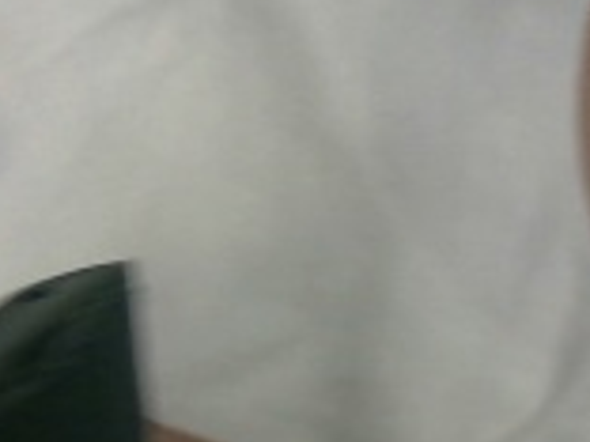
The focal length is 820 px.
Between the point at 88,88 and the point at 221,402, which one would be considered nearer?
the point at 221,402

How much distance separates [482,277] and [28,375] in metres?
0.086

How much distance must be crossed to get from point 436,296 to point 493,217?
1.9 centimetres

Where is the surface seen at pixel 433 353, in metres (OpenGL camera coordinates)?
(0.023, -0.022, -0.136)

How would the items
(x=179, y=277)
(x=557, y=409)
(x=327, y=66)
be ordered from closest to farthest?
(x=557, y=409) < (x=179, y=277) < (x=327, y=66)

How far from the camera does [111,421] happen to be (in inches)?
3.36

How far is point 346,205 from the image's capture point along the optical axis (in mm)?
152

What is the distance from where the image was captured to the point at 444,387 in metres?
0.133

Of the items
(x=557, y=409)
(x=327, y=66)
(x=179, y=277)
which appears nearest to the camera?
(x=557, y=409)

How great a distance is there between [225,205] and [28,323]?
0.253 feet

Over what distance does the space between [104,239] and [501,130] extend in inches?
3.00

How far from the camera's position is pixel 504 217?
5.80 inches

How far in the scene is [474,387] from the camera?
132 mm

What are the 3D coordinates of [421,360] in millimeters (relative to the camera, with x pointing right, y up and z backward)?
(21, -24, -136)

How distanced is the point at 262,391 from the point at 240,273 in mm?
22

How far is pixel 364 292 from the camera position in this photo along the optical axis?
144 mm

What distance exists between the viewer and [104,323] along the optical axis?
8.5 centimetres

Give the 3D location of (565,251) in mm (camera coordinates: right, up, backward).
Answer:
(49, -5, -144)

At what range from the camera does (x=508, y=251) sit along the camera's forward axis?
5.66 inches

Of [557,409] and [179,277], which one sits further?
[179,277]

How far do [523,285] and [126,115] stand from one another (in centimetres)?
8.4

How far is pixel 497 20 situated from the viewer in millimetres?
172
